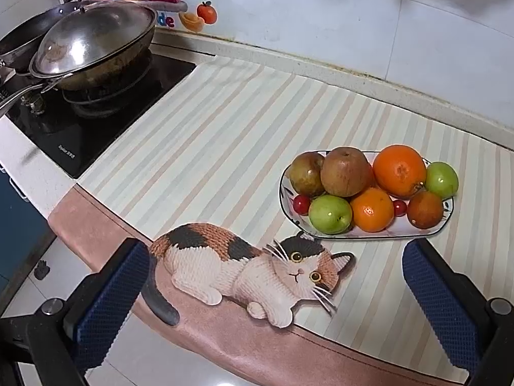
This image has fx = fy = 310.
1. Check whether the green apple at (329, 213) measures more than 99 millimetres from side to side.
No
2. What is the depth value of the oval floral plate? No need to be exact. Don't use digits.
Four hundred twenty-six millimetres
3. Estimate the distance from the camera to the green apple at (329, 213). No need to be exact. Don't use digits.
Three hundred ninety-two millimetres
